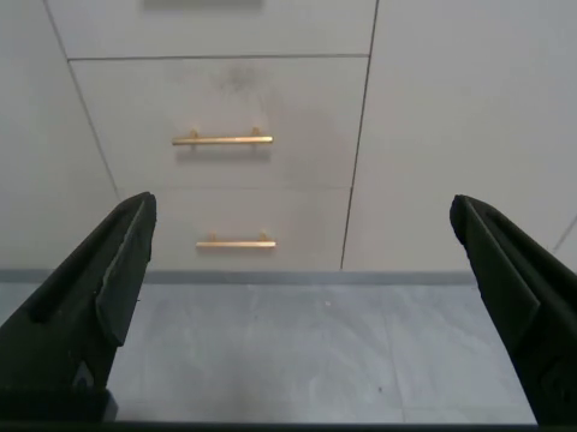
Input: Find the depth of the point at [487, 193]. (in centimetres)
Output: Roughly 69.0 cm.
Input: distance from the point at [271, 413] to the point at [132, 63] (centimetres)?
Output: Roughly 60.9 cm.
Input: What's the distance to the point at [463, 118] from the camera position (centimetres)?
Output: Roughly 58.3 cm.
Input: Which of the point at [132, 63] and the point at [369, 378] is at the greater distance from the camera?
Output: The point at [369, 378].
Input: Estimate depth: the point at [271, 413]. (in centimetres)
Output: Roughly 69.1 cm.
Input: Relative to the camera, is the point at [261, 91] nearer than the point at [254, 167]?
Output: Yes.
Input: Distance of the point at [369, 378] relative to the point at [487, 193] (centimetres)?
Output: Roughly 39.7 cm.
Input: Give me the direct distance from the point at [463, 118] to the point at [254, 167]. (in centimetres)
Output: Roughly 32.7 cm.
